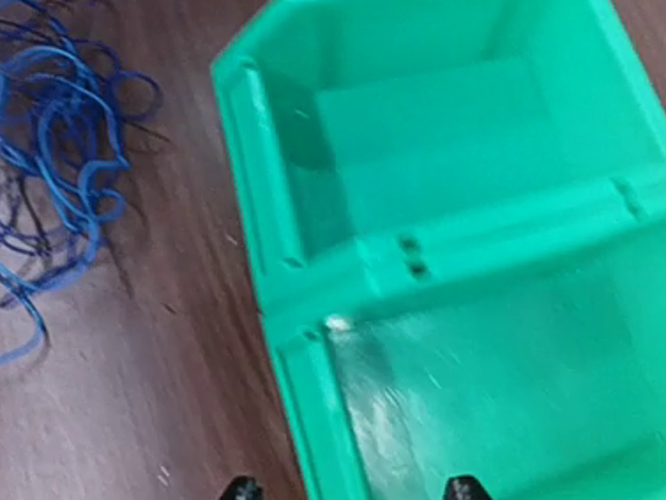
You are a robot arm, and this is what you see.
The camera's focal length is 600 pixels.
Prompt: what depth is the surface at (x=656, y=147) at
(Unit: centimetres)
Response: 21.8 centimetres

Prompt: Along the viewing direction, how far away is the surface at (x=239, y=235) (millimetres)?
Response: 282 millimetres

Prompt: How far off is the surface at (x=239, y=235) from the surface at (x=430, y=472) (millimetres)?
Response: 140 millimetres

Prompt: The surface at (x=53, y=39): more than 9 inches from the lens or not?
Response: yes

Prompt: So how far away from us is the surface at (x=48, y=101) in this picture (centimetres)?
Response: 29.4 centimetres

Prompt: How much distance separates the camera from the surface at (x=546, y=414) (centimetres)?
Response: 26.2 centimetres

